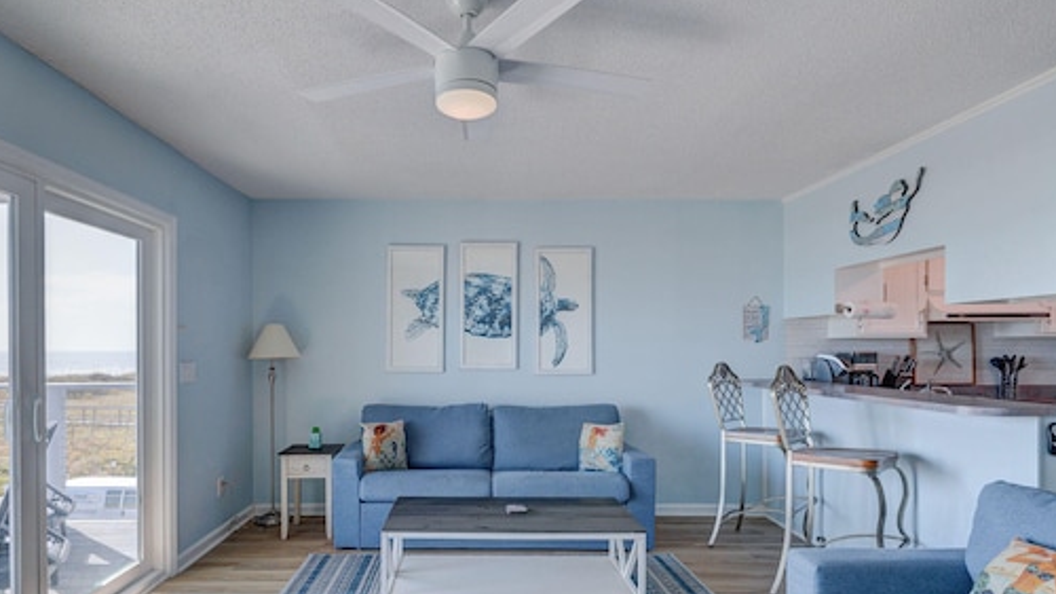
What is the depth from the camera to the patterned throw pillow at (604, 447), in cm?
424.6
